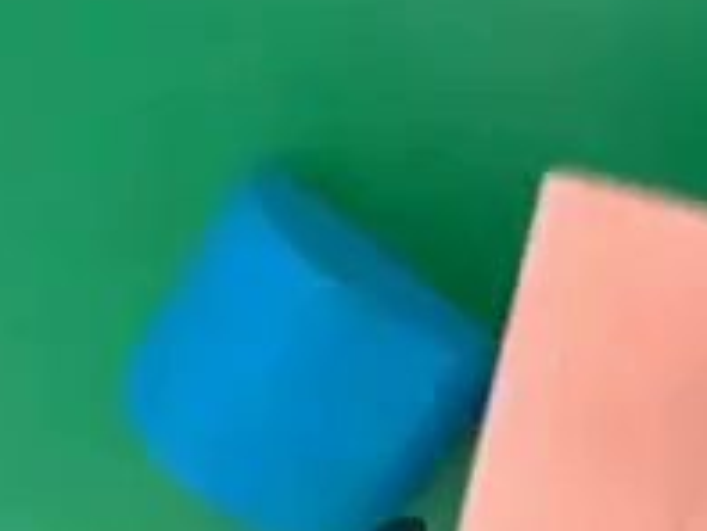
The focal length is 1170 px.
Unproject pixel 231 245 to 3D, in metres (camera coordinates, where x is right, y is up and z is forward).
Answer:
(-0.014, 0.002, 0.141)

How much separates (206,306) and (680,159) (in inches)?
2.30

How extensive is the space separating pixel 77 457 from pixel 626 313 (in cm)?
8.7

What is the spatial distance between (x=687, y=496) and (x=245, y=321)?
5.4 cm

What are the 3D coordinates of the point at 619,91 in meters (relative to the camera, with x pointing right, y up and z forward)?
(0.031, 0.020, 0.134)

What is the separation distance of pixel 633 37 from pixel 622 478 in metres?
0.050

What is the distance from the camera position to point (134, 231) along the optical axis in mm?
161

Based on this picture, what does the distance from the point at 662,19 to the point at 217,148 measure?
5.9 centimetres

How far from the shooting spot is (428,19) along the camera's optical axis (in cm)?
14.1

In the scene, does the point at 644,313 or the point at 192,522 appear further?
the point at 192,522

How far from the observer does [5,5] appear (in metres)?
0.162

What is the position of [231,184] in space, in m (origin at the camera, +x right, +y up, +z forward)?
(-0.015, 0.010, 0.154)

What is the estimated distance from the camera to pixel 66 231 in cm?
16.5

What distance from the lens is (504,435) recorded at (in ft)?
0.428

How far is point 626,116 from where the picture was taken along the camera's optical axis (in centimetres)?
13.4

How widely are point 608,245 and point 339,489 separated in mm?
44

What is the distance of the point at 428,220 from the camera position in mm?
145

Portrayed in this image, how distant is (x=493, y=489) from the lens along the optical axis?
0.432ft

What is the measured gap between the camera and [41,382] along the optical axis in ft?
0.561
